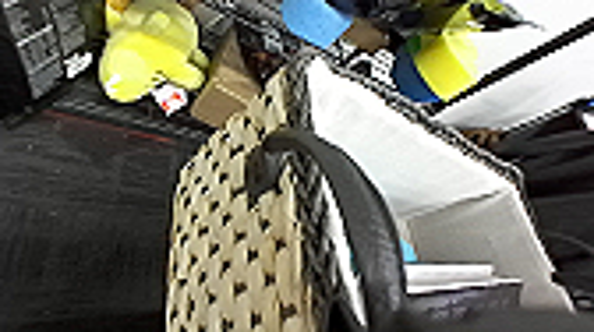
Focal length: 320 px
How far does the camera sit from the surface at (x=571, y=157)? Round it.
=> About 118 centimeters.
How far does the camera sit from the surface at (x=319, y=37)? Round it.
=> About 55 centimeters.
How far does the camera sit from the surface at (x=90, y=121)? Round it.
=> About 85 centimeters.
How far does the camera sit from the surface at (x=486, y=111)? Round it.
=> About 154 centimeters.
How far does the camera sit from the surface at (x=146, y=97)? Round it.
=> About 75 centimeters.
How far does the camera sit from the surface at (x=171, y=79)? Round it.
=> About 73 centimeters.
